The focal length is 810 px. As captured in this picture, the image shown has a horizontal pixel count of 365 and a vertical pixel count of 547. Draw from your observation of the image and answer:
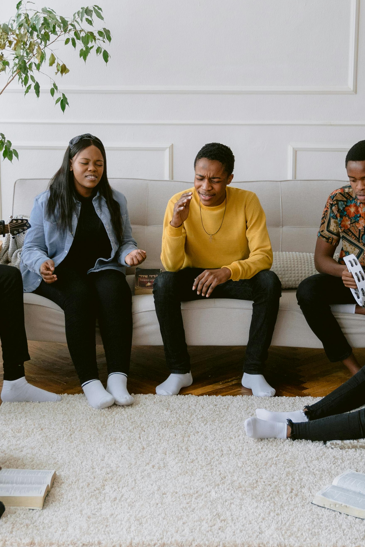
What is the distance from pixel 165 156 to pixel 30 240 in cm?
100

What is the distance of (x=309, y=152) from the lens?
4106 mm

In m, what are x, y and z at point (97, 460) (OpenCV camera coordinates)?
(-0.28, 0.61, 2.74)

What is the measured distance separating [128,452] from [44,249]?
1.04 meters

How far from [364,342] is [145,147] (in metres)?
1.53

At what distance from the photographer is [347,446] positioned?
284cm

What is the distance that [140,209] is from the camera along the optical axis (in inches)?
151

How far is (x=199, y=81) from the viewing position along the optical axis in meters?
4.05

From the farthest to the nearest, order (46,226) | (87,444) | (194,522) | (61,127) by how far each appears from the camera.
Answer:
(61,127), (46,226), (87,444), (194,522)

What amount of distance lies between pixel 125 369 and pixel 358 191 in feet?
3.95

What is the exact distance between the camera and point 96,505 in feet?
8.06

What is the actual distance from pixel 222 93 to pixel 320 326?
140 cm

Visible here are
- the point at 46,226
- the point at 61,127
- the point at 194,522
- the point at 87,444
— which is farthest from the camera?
the point at 61,127

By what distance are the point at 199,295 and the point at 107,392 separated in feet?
1.76

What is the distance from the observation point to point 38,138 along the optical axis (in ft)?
13.5

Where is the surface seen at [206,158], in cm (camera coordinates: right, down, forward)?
(10, -47, 326)

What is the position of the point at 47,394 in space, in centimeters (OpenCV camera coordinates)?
(-53, 47, 325)

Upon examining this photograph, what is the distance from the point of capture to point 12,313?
3251 mm

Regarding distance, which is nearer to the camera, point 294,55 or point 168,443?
point 168,443

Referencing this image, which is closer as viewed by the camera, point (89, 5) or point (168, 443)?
point (168, 443)

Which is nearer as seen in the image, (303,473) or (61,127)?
(303,473)

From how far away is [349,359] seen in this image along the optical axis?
11.0 ft

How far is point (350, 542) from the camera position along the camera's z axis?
2273mm
